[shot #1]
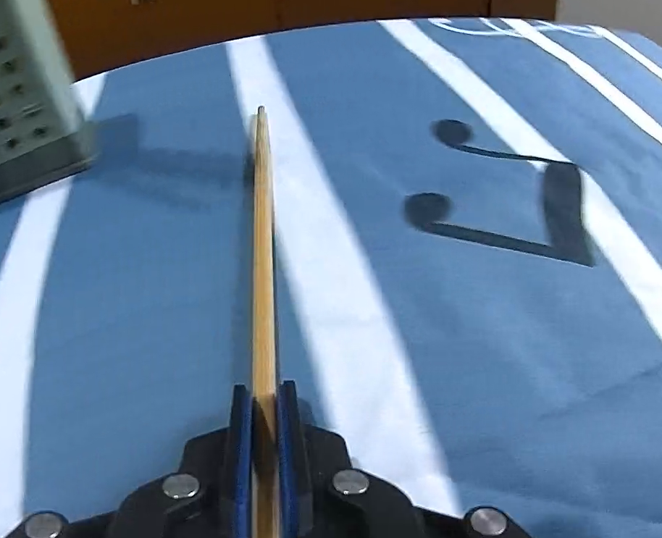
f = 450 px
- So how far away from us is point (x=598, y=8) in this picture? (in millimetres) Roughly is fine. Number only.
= 1240
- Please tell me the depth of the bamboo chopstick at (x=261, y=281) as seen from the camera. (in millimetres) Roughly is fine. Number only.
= 152
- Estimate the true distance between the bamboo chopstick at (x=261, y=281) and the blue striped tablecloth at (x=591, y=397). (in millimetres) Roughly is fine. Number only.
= 120
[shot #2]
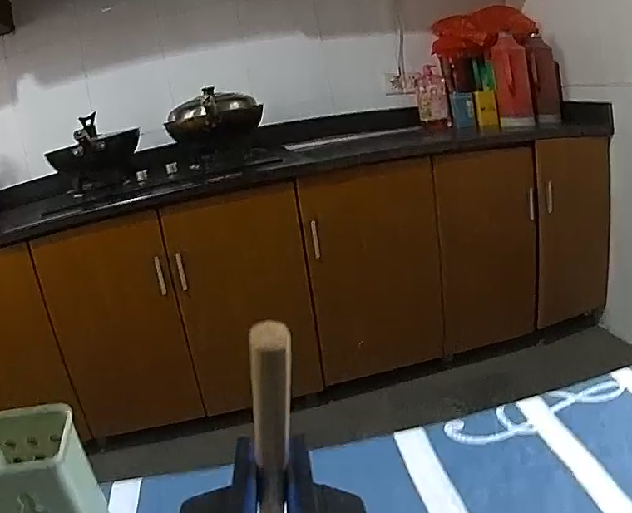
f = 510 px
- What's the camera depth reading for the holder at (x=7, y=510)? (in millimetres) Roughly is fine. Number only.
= 226
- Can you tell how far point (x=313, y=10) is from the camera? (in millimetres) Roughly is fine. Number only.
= 1816
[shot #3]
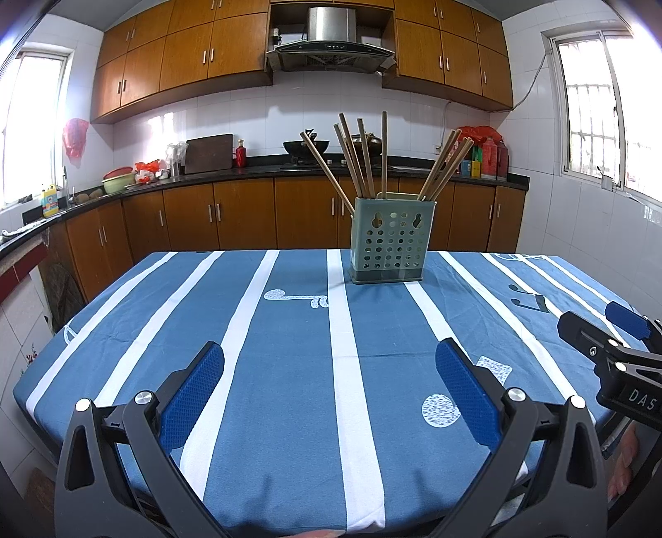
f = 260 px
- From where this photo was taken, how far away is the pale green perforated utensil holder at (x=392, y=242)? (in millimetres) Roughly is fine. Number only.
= 400
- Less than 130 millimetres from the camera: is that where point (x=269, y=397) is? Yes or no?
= no
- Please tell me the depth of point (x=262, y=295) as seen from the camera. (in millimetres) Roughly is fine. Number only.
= 384
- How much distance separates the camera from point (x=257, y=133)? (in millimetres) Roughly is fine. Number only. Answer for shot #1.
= 219
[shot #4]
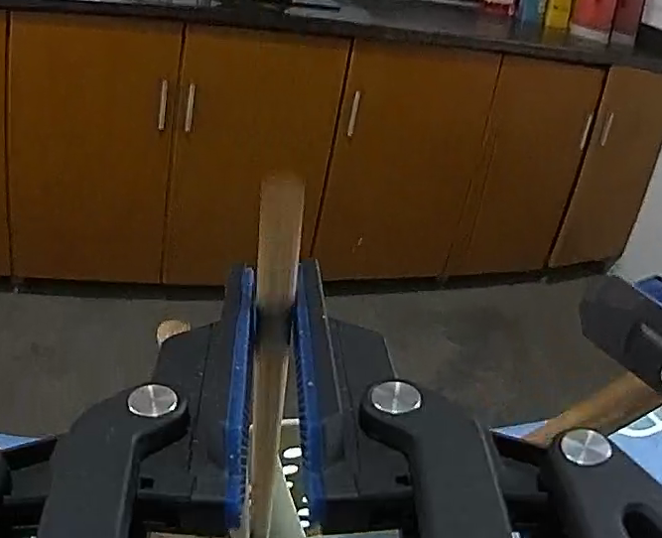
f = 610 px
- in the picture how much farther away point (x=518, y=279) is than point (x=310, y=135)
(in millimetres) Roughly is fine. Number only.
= 568
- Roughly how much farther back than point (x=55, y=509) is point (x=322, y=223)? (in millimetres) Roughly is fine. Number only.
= 1488
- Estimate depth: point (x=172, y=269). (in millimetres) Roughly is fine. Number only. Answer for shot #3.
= 453
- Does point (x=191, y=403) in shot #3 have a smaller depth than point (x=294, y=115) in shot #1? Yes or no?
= yes
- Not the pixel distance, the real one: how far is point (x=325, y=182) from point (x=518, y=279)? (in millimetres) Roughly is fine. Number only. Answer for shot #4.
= 836
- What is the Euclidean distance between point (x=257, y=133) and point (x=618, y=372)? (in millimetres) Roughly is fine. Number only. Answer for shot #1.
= 195
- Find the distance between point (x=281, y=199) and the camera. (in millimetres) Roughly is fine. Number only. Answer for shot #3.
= 1452
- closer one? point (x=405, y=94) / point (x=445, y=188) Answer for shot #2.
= point (x=445, y=188)
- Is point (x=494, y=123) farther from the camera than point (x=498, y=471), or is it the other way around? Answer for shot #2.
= point (x=494, y=123)
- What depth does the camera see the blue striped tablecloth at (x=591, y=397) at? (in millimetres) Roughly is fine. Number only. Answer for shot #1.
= 125
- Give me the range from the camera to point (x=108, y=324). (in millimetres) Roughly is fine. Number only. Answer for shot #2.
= 1350
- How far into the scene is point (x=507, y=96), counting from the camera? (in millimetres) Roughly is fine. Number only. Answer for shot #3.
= 1392
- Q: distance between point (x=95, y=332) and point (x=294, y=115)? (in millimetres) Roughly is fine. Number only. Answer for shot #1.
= 157
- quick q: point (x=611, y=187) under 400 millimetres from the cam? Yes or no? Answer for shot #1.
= yes
